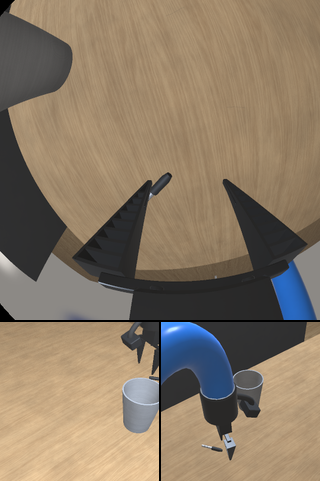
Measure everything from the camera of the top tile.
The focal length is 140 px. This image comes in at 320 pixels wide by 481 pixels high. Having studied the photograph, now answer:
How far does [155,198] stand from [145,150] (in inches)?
2.36

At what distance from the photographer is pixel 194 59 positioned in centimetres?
9.8

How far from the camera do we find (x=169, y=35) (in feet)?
0.29

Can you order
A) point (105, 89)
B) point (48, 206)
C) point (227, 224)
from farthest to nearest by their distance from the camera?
point (48, 206)
point (227, 224)
point (105, 89)

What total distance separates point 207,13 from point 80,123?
0.17 metres

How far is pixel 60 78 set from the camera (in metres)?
0.10

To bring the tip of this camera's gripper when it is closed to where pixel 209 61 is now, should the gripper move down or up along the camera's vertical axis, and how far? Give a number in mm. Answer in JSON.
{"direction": "up", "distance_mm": 105}

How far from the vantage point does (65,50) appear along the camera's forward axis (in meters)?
0.09

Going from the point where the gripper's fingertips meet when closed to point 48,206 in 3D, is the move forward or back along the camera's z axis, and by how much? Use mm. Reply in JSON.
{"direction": "forward", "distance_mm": 352}

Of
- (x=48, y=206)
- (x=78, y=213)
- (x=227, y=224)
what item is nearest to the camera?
(x=227, y=224)

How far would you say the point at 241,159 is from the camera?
0.429ft

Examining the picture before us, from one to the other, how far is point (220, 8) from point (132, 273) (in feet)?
0.69

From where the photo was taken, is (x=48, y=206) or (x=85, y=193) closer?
(x=85, y=193)

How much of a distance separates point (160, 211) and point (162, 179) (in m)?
0.06

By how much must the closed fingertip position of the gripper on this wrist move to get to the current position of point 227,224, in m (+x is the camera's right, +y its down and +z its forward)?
(0.074, 0.077, 0.058)

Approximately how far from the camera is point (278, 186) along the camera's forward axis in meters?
0.14

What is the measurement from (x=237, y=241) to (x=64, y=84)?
1.115ft

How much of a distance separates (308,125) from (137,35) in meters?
0.22

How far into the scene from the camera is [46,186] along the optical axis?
7.31 inches

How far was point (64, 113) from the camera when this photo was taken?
0.13 meters

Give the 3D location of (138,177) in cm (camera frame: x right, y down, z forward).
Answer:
(-2.4, 1.9, 15.3)

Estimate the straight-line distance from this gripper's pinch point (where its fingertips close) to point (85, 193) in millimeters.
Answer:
144

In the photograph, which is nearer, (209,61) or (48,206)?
(209,61)

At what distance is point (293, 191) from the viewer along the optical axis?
0.457 feet

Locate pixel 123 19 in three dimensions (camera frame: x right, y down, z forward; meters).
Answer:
(-0.040, -0.134, 0.084)

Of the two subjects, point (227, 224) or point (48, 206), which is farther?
point (48, 206)

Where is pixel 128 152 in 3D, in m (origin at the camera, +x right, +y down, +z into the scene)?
(-0.032, -0.008, 0.142)
